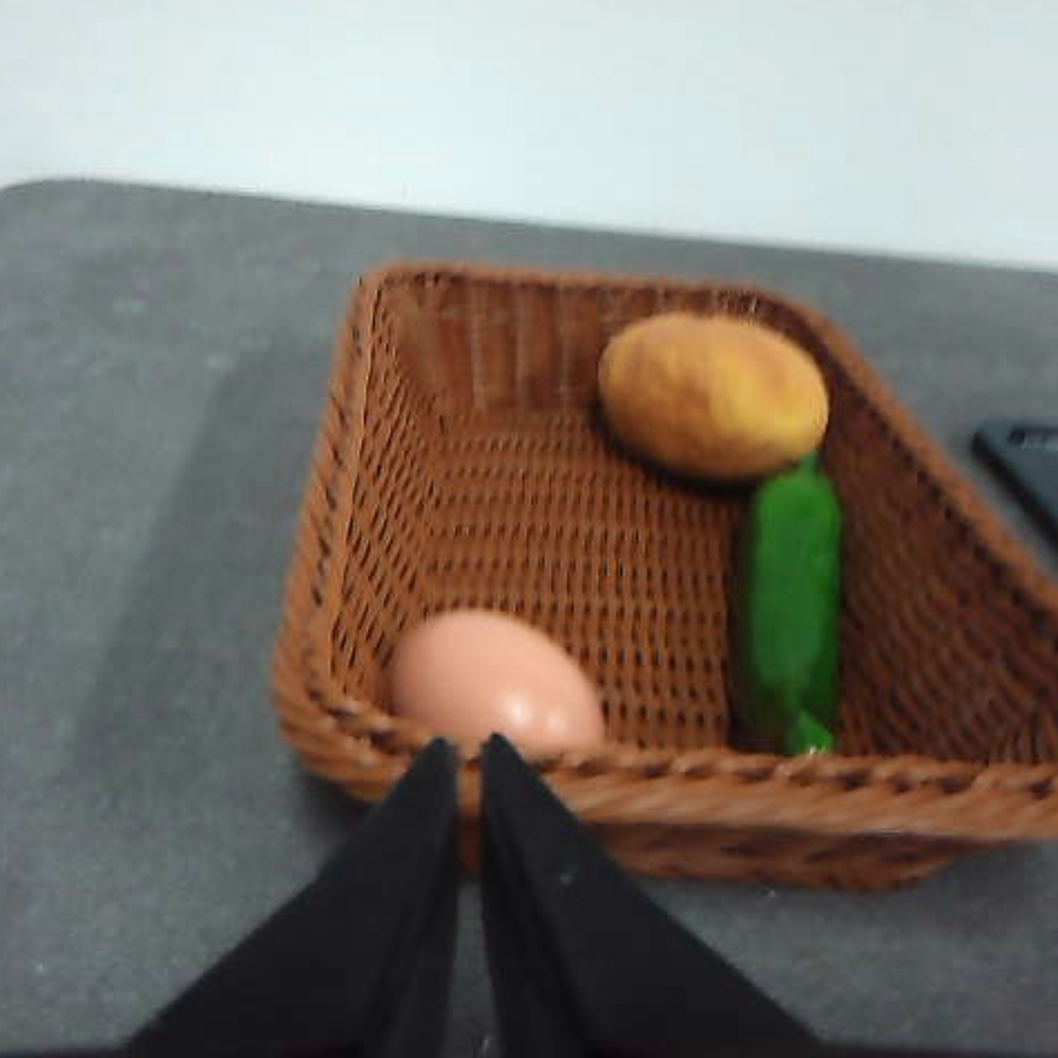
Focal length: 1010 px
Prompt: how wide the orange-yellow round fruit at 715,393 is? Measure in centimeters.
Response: 8.4 cm

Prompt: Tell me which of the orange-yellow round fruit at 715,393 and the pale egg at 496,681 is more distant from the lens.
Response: the orange-yellow round fruit

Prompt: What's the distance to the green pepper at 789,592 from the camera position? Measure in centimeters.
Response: 29.7 cm

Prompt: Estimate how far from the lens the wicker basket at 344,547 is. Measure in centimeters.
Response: 25.7 cm

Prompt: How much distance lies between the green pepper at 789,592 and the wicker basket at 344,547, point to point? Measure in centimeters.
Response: 13.2 cm

